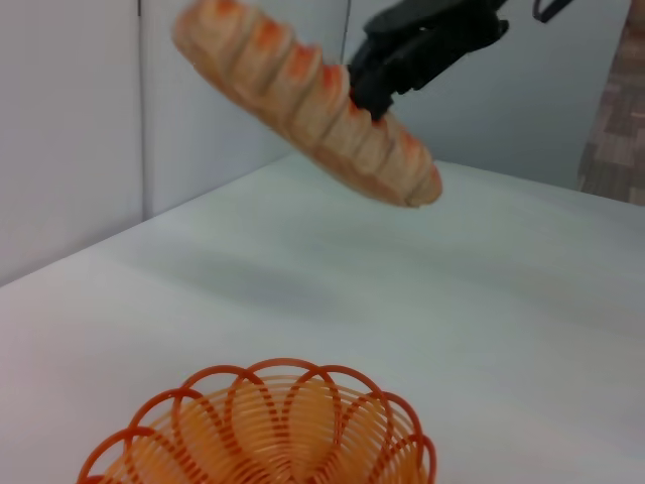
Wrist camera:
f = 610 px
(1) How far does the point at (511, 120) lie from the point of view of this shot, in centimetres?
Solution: 82.0 cm, roughly.
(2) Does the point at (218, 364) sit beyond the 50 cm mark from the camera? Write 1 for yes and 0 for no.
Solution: 0
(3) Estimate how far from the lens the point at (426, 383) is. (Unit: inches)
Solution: Somewhere near 15.4 in.
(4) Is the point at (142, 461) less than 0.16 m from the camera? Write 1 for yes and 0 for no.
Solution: 0
